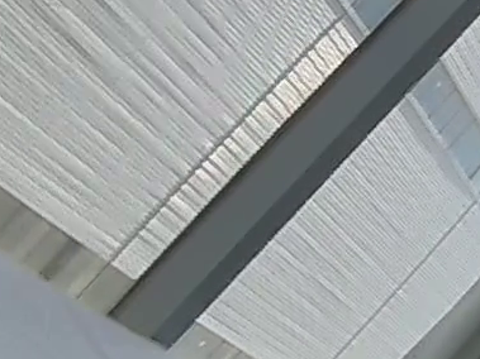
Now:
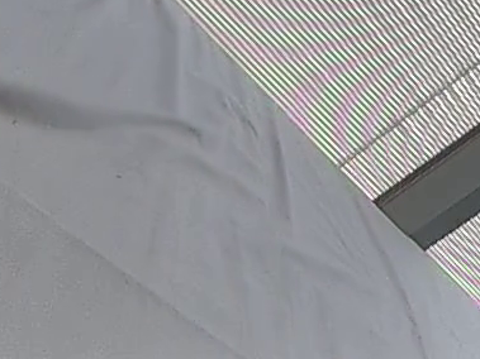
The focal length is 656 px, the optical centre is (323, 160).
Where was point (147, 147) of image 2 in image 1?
out of view
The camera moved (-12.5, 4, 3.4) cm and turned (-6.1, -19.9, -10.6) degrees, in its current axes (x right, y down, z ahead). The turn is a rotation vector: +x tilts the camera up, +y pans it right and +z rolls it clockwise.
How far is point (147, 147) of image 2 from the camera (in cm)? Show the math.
Match in image 1: out of view, so can't triangulate
Depth by eye ≈ 61.4 cm
